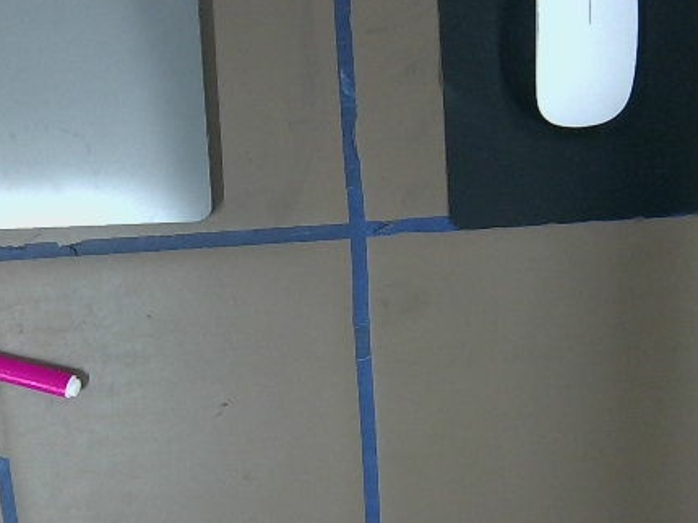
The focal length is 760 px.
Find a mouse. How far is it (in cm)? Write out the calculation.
Location: (588, 23)
Opposite edges: (537, 26), (639, 28)
Span in pixels = √((639 − 537)² + (28 − 26)²) = 102 px
True span ≈ 5.9 cm
Depth = focal length × true span / span in pixels = 760 × 5.9 / 102 = 44.0 cm
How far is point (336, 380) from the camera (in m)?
0.497
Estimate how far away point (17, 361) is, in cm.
49.3
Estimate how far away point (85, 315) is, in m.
0.489
